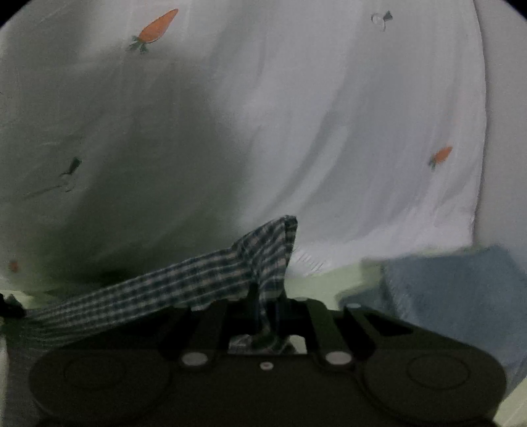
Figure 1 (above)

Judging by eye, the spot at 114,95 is 0.211 meters from the camera.
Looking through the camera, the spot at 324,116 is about 0.286 meters away.
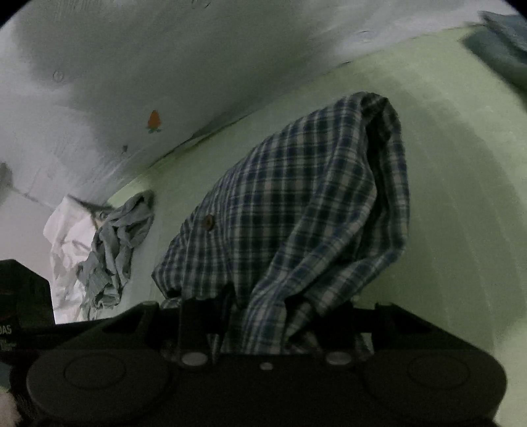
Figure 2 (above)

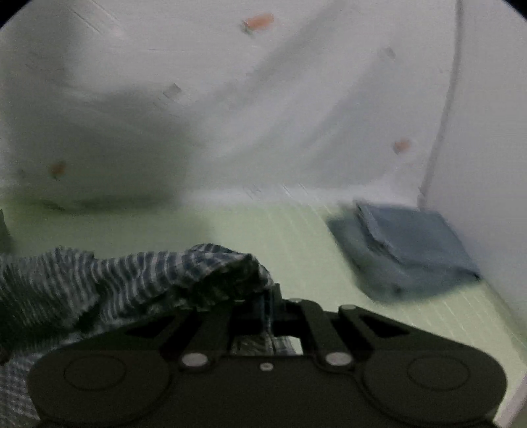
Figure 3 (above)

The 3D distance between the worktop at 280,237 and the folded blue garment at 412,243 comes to 0.257 meters.
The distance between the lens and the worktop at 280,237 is 0.475 meters.
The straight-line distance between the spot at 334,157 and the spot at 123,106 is 0.465 meters.
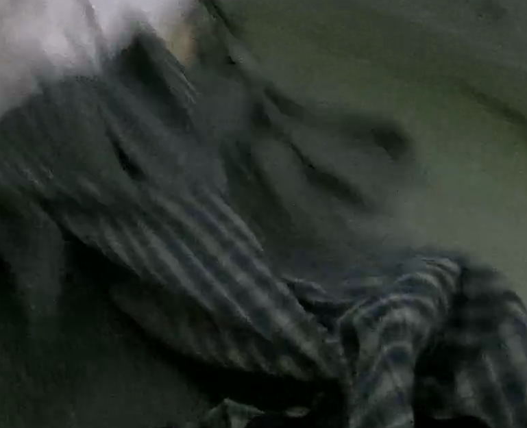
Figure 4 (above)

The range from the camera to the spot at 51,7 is 0.535 meters.
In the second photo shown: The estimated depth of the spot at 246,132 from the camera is 0.401 meters.
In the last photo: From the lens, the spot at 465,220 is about 0.375 meters away.
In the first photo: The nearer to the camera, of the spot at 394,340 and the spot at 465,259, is the spot at 394,340.
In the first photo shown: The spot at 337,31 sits 0.232 meters from the camera.
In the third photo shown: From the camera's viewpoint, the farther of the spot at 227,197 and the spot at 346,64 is the spot at 227,197.
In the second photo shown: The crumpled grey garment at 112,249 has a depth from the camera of 0.501 meters.
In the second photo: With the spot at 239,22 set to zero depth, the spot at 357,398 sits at -0.239 meters.
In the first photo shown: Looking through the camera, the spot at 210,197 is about 0.309 meters away.
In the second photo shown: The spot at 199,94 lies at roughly 0.401 meters from the camera.
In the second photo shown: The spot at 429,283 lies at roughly 0.164 meters from the camera.
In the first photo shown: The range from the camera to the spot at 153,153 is 0.260 meters.
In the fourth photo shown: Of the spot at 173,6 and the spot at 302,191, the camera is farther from the spot at 173,6.
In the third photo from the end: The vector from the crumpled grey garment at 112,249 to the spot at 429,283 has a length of 0.601 meters.
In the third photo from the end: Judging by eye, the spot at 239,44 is 0.318 meters from the camera.
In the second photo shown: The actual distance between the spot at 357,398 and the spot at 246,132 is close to 0.417 meters.
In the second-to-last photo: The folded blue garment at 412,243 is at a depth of 0.410 meters.
